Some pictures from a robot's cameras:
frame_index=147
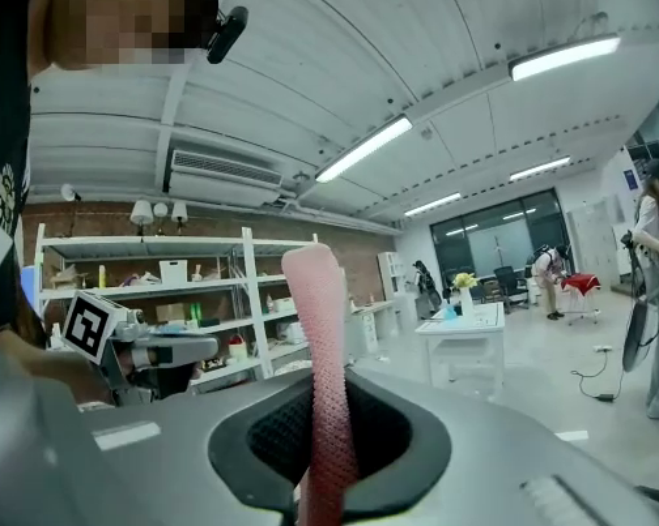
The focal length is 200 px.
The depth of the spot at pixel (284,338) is 2.33 m.
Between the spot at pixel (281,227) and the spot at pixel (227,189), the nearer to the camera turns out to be the spot at pixel (227,189).
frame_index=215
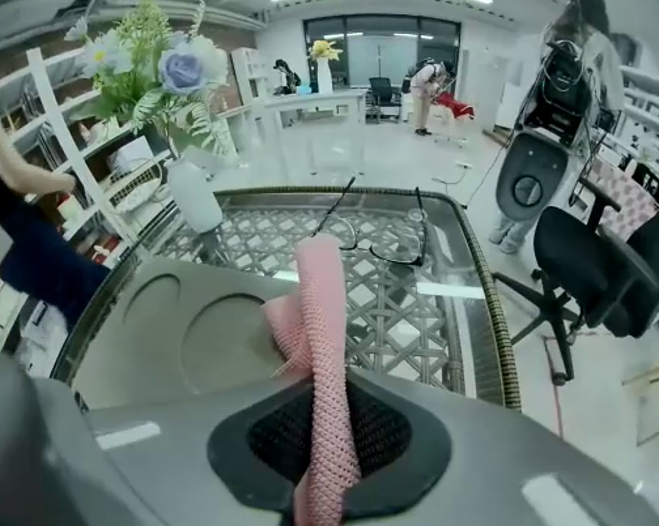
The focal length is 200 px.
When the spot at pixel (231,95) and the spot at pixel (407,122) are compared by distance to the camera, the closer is the spot at pixel (231,95).
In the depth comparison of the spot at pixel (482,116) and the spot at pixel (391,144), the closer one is the spot at pixel (391,144).
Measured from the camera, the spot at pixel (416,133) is 2.92 m away.
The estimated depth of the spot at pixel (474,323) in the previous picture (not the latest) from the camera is 1.14 m.
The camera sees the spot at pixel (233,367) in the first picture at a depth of 1.69 m.
